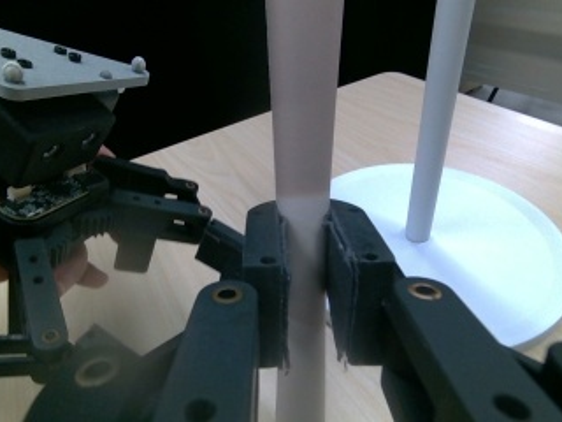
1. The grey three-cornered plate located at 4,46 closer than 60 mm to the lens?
No
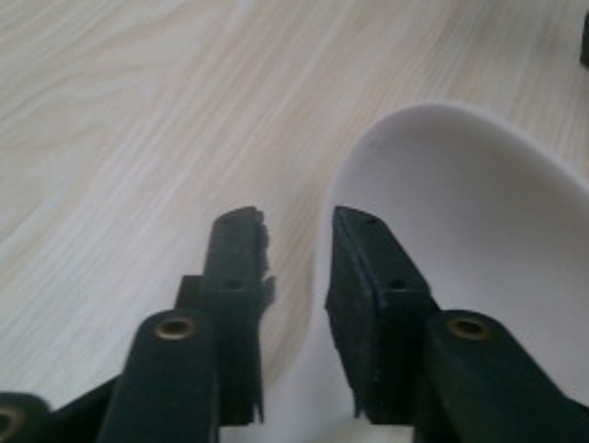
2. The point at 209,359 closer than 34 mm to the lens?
No
